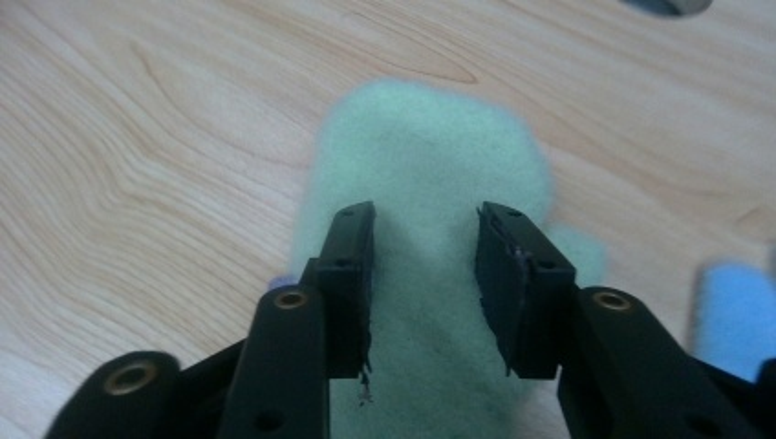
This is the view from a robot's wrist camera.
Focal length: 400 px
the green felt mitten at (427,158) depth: 10.8 cm.
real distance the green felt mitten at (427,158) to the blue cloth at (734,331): 9.7 cm.
